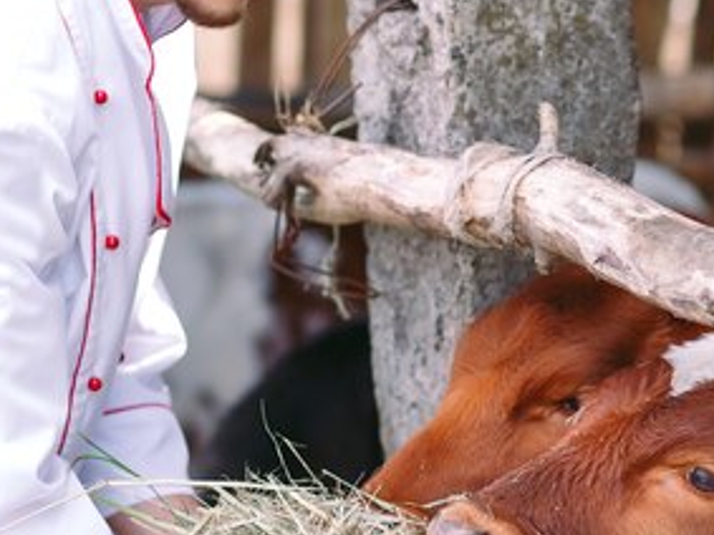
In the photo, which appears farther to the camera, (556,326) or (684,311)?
(556,326)

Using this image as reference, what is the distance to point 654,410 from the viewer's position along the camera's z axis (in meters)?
2.73

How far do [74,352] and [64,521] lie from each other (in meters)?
0.28

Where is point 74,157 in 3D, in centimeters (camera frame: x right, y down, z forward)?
(-33, -13, 257)

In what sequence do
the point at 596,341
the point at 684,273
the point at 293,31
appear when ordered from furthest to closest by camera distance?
the point at 293,31 → the point at 596,341 → the point at 684,273

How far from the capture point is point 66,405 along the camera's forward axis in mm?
2534

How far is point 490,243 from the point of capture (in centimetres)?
278

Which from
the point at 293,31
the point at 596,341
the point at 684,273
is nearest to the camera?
the point at 684,273

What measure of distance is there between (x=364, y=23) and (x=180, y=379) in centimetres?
292

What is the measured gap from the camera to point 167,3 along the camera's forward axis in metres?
2.74

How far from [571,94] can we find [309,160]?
42 centimetres

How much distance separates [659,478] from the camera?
105 inches

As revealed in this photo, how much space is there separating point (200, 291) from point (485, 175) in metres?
3.39

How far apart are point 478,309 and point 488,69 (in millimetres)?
349

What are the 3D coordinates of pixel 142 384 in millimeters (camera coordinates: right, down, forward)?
(-300, 164, 3045)

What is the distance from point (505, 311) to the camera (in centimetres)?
303

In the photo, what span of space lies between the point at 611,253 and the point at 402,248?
793 mm

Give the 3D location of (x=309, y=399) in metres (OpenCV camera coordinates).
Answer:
(-0.10, 0.27, 4.41)

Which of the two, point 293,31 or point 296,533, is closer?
point 296,533

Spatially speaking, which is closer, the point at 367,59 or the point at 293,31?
the point at 367,59

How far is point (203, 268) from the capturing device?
6.14m

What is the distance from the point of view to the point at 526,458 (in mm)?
2907

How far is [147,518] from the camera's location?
275 cm
